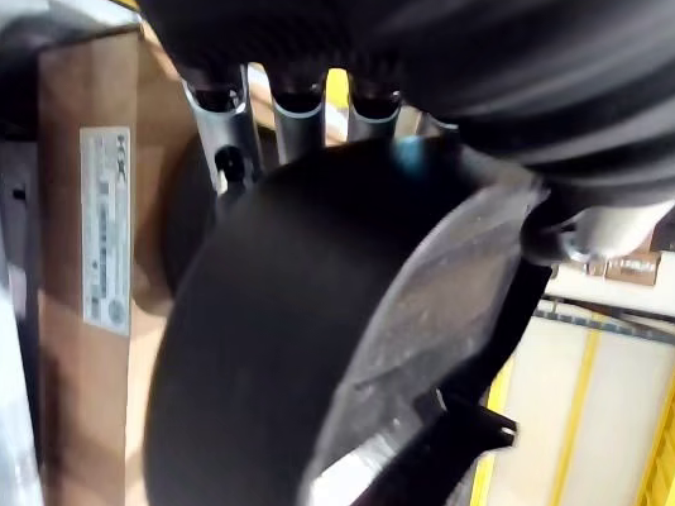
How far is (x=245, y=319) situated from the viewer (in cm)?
8.2

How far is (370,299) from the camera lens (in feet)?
0.25

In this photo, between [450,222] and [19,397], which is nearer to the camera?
[450,222]

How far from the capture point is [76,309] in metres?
0.24

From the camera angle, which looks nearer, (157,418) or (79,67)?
(157,418)

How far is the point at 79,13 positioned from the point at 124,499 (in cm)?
28.7

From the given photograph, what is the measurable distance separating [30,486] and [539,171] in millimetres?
327

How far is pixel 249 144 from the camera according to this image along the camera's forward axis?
0.13m

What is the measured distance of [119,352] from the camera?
0.23 m

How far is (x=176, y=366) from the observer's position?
0.284 feet

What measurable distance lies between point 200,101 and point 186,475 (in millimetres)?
94

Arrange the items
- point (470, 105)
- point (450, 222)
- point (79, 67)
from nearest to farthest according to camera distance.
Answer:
point (470, 105)
point (450, 222)
point (79, 67)

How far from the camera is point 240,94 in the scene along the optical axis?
113 millimetres

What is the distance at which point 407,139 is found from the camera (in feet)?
0.37

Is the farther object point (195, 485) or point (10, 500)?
point (10, 500)

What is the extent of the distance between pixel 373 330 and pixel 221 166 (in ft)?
0.27

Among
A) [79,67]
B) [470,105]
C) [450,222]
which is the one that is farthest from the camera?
[79,67]

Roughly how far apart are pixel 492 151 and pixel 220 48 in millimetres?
59

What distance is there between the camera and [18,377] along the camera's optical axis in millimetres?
231

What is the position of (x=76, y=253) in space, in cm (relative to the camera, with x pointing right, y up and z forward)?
(-15.5, -0.1, 23.6)

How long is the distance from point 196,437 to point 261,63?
0.08m

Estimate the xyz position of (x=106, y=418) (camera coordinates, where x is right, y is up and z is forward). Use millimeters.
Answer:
(-141, -101, 233)

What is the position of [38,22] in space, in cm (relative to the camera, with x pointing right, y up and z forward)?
(-16.4, 12.6, 22.6)
